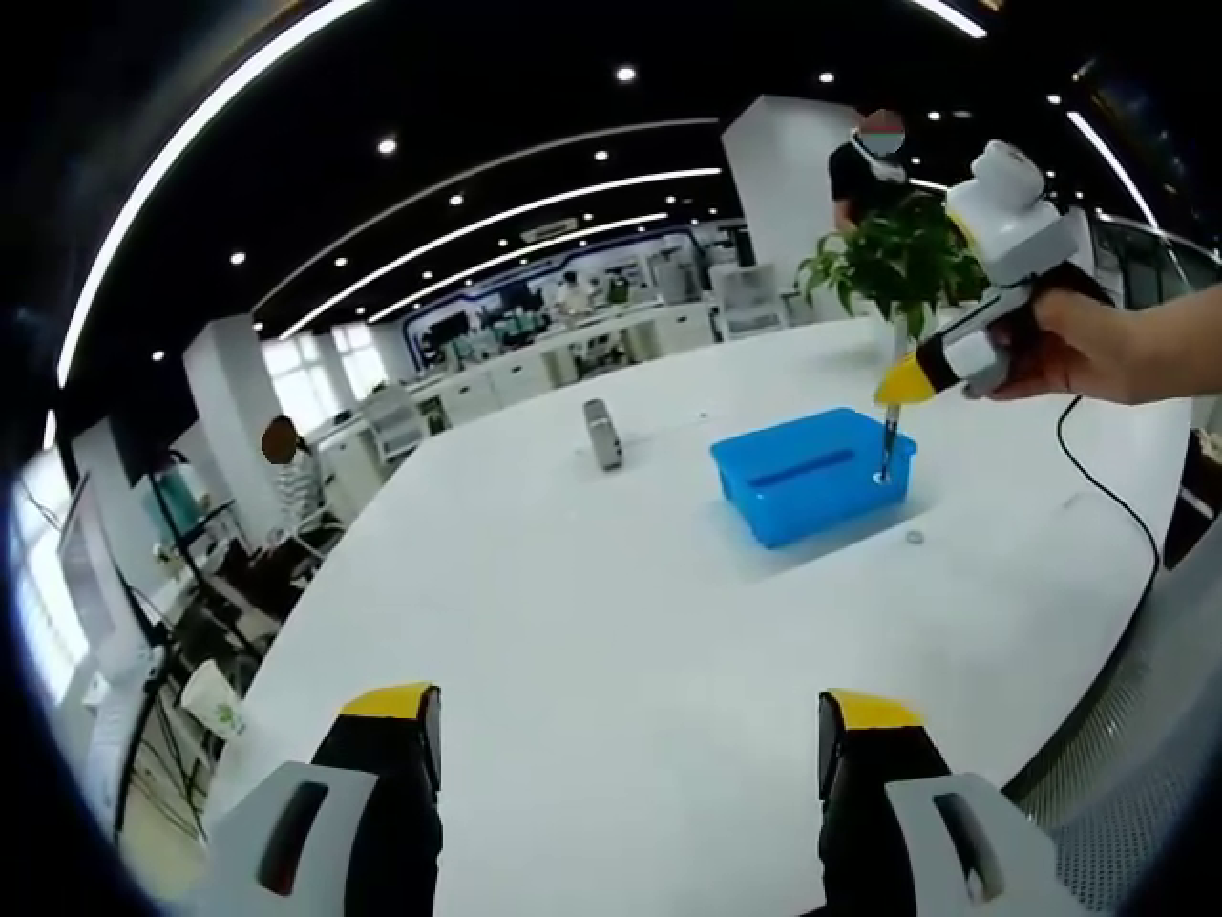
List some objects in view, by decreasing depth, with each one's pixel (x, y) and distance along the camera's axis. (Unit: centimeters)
- computer monitor: [455, 325], 480.2 cm
- computer monitor: [516, 295], 476.4 cm
- white office chair: [749, 300], 267.4 cm
- white office chair: [392, 415], 252.9 cm
- small metal object: [606, 444], 51.3 cm
- green potted plant: [909, 260], 45.7 cm
- blue plastic box: [793, 480], 38.6 cm

